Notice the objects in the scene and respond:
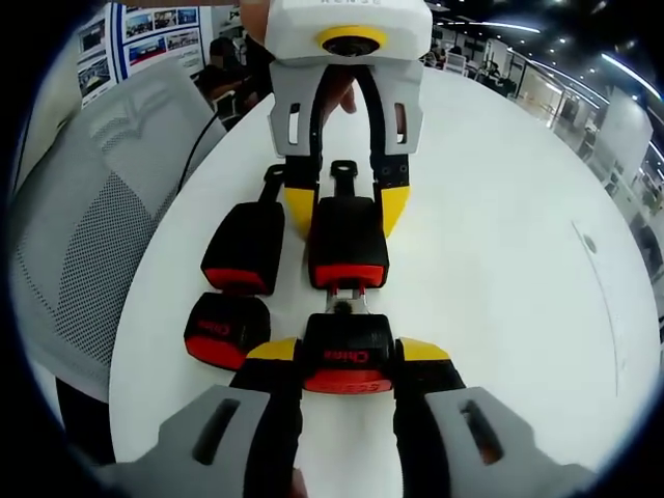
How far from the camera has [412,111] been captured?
0.111 m

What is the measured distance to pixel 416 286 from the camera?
0.154 metres

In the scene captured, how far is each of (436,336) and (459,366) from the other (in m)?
0.028

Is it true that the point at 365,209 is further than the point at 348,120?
No

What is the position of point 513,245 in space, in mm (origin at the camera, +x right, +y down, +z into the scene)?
(184, -3, 179)

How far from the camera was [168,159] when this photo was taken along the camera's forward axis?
223 millimetres

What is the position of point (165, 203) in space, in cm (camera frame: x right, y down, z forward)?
(-22.8, -5.9, 22.2)

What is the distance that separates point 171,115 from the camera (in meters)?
0.212

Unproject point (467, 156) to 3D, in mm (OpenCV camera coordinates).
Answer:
(199, -143, 277)

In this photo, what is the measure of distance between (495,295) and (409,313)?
0.083m

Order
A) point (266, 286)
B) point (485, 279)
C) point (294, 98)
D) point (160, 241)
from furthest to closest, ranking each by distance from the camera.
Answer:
point (160, 241), point (485, 279), point (266, 286), point (294, 98)

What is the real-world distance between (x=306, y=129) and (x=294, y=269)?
9.8 centimetres

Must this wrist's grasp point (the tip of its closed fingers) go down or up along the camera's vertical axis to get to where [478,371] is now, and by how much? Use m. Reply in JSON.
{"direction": "down", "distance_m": 0.023}

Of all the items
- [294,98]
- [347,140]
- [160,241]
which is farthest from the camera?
[347,140]

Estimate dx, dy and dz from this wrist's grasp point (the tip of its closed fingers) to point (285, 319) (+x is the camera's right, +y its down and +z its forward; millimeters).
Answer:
(-39, -15, 13)

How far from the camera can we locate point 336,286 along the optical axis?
0.461ft

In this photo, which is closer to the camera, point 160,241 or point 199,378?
point 199,378

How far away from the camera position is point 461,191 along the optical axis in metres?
0.224

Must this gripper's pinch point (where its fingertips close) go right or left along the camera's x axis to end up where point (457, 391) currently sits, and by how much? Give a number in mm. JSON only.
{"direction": "right", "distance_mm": 38}

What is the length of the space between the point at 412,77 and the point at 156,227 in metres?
0.302

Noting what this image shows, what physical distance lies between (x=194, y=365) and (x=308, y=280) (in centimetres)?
10.6

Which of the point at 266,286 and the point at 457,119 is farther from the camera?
the point at 457,119

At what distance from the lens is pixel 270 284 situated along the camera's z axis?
13.7cm

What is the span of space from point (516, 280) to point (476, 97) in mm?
775

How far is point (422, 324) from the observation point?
0.136 metres

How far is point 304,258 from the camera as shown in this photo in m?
0.168

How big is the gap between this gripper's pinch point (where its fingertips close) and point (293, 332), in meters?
0.035
